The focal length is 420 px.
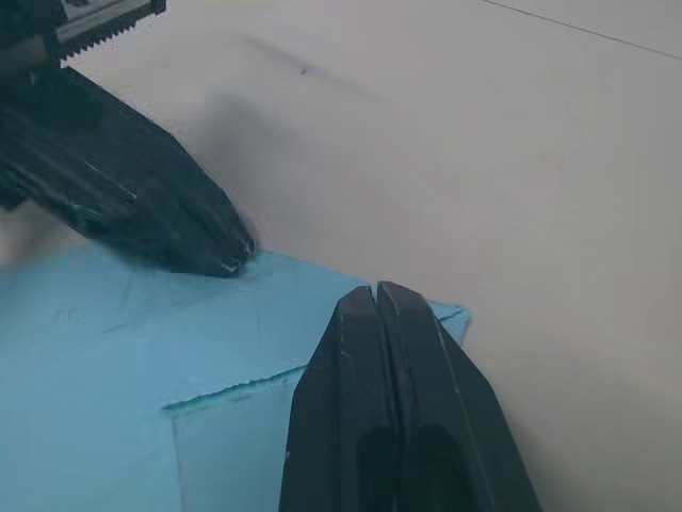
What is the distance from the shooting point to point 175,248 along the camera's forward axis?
4.08 inches

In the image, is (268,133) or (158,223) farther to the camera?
(268,133)

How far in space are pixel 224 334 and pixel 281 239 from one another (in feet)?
0.102

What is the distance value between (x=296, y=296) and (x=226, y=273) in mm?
19

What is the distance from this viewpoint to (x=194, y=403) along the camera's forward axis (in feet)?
0.299

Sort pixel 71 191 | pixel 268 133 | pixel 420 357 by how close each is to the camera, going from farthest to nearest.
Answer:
pixel 268 133
pixel 71 191
pixel 420 357

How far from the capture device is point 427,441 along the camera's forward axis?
5.8 centimetres

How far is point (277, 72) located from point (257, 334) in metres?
0.123

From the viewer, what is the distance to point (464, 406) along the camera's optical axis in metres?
0.060

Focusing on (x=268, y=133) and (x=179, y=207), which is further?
(x=268, y=133)

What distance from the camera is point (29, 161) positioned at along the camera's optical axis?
0.094 m

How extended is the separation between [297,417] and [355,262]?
57 millimetres

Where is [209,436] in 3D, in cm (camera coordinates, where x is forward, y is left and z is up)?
(8.7, 2.8, -3.8)

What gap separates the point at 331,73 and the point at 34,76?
0.346 feet

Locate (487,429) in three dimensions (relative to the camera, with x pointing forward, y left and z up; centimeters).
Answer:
(5.9, -2.1, -2.5)

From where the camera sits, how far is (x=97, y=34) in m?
0.114

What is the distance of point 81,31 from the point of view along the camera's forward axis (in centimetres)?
11.1

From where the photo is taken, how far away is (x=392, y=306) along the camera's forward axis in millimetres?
77

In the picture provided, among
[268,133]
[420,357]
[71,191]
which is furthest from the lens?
[268,133]

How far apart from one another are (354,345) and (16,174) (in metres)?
0.087

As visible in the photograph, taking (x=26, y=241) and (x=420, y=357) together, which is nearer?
(x=420, y=357)

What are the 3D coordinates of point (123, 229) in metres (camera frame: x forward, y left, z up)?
(0.099, 0.052, 0.006)

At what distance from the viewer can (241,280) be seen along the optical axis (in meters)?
0.108
